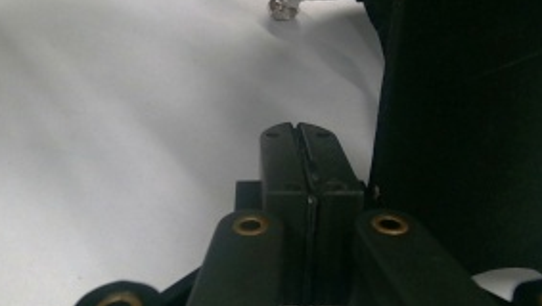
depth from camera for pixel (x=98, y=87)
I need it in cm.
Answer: Looks like 15.3cm.
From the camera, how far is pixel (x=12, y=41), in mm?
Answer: Estimated at 169mm.
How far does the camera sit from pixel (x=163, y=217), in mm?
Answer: 125mm.
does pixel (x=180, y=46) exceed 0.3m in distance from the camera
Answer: No
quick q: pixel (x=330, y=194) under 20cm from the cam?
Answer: Yes
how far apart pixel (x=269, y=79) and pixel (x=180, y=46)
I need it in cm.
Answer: Approximately 4.0cm.
